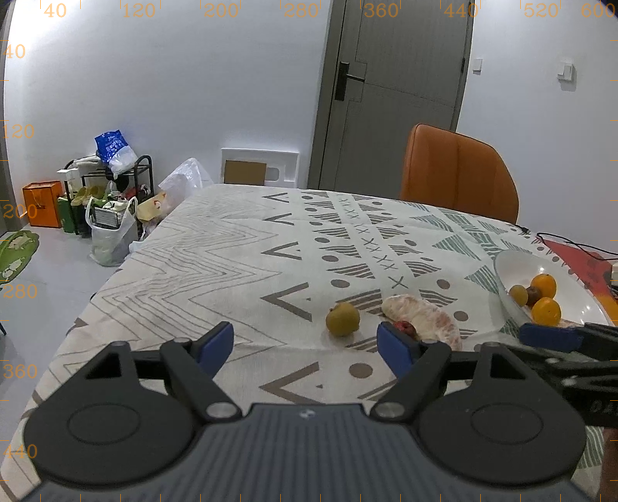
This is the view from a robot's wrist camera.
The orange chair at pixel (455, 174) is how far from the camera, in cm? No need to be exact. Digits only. 77
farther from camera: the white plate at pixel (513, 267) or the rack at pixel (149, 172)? rack
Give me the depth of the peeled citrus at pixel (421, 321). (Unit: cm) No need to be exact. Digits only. 23
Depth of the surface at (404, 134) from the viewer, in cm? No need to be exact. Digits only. 156
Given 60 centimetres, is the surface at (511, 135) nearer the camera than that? No.
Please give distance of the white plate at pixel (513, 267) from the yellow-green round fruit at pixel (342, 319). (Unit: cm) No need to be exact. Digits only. 27
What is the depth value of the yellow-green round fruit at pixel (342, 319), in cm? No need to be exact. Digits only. 22
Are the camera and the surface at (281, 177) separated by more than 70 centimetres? Yes.
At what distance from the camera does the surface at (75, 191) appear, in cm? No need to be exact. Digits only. 146
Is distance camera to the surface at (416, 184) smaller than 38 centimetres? No.
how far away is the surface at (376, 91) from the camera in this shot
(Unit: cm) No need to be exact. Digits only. 142
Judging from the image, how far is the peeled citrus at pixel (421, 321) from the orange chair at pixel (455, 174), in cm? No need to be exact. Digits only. 71
